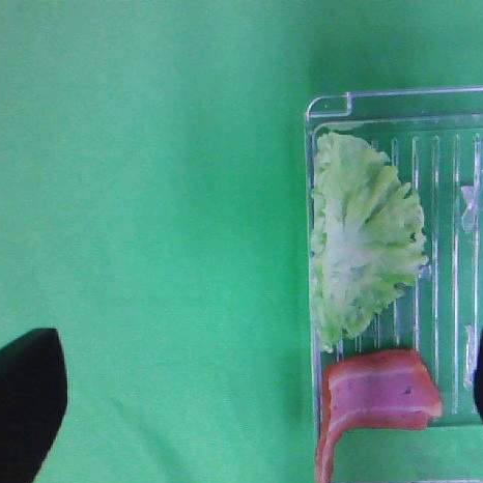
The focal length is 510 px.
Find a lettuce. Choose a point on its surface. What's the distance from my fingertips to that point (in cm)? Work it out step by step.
Where the fingertips would meet: pixel (270, 360), depth ~ 12.1 cm
Lettuce: pixel (368, 238), depth ~ 28.7 cm
Ahead = object depth - fingertip depth = 28.7 - 12.1 = 16.6 cm
Right of the fingertips ~ 5.5 cm
Down from the fingertips ~ -2.4 cm
Distance = sqrt(ahead**2 + right**2 + down**2) = sqrt(16.6**2 + 5.5**2 + (-2.4)**2) = 17.7 cm
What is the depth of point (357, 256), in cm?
28.7
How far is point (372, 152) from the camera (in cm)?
28.1
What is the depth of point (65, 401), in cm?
12.1
